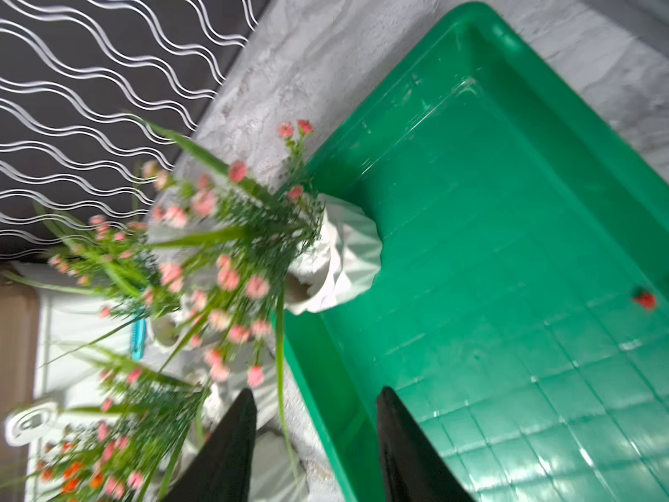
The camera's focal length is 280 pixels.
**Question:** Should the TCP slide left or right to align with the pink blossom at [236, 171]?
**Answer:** Left

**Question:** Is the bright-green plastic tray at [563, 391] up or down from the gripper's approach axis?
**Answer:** Down

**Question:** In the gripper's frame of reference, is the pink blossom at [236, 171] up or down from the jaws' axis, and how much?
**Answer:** 58 millimetres up

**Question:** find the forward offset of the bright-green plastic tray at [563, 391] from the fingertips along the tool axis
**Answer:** 67 millimetres

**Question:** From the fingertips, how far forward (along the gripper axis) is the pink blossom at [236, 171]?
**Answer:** 71 millimetres

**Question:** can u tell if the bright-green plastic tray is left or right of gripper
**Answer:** Right

